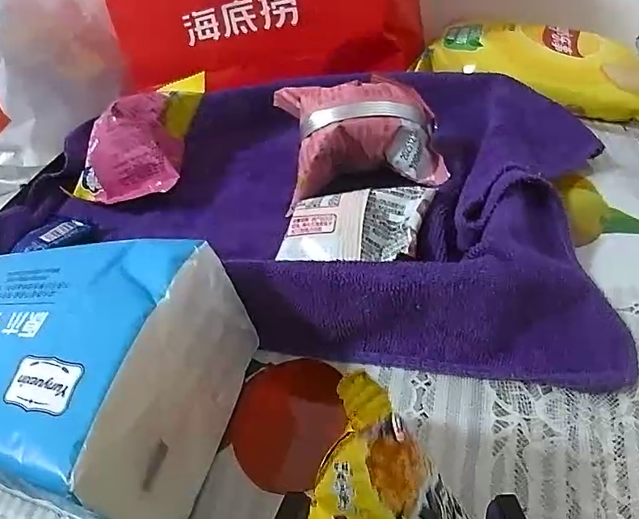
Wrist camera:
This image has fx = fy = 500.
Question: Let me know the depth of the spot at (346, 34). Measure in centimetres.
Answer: ~31.4 cm

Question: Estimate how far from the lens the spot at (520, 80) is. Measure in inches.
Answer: ~11.9 in

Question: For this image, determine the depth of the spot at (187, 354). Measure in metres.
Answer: ~0.140 m

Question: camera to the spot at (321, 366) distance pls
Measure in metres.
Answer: ~0.173 m

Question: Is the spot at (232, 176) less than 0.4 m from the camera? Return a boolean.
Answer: True

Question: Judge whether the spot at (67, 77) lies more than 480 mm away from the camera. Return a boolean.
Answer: False

